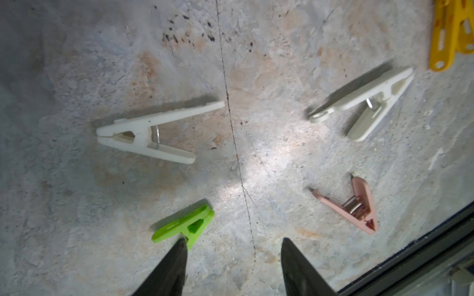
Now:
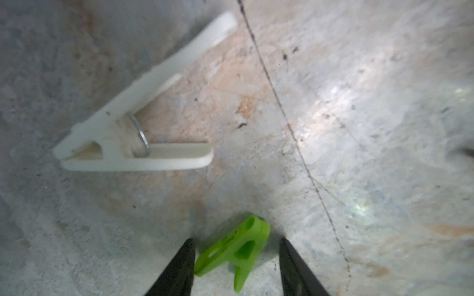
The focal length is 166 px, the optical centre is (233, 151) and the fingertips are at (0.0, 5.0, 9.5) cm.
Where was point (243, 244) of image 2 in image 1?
[196, 221]
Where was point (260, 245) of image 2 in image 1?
[206, 223]
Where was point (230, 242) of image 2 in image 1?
[187, 219]
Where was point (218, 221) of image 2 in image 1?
[181, 205]
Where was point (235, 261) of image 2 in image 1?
[187, 233]
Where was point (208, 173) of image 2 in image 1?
[186, 170]
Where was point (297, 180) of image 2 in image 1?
[235, 186]
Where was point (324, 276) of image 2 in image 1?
[239, 259]
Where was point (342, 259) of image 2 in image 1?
[252, 246]
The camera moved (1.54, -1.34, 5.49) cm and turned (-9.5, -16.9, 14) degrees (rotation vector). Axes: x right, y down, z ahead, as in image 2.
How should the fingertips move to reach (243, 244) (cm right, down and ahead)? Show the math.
Same point in image 1: (196, 221)
Lens distortion: small
With the camera's turn undone = (196, 221) rotated by (9.5, 16.9, -14) degrees = (259, 191)
Disparity in y = 191 − 244 = -53 px
Pixels from centre = 191 − 151 = 40 px
Depth = (focal length × move down − pixels from centre × move ahead) ÷ disparity = (166 × (-1.34) − 40 × 5.49) ÷ (-53) = (-222.44 − 219.6) ÷ (-53) = -442.04 ÷ (-53) = 8.3 cm
Right of the camera ≈ 0.5 cm
Down from the camera ≈ 4.4 cm
From the fingertips = (right, down, depth) − fingertips = (0.5, 4.4, 8.3) − (0.0, 5.0, 9.5) = (0.5, -0.6, -1.2) cm
Is that point where the fingertips would close? maybe
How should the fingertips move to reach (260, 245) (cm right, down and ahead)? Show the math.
Same point in image 1: (206, 223)
Lens distortion: small
With the camera's turn undone = (206, 223) rotated by (9.5, 16.9, -14) degrees = (269, 191)
Disparity in y = 191 − 245 = -54 px
Pixels from centre = 191 − 151 = 40 px
Depth = (focal length × move down − pixels from centre × move ahead) ÷ disparity = (166 × (-1.34) − 40 × 5.49) ÷ (-54) = (-222.44 − 219.6) ÷ (-54) = -442.04 ÷ (-54) = 8.2 cm
Right of the camera ≈ 1.3 cm
Down from the camera ≈ 4.3 cm
From the fingertips = (right, down, depth) − fingertips = (1.3, 4.3, 8.2) − (0.0, 5.0, 9.5) = (1.3, -0.7, -1.3) cm
Is that point where the fingertips would close? maybe
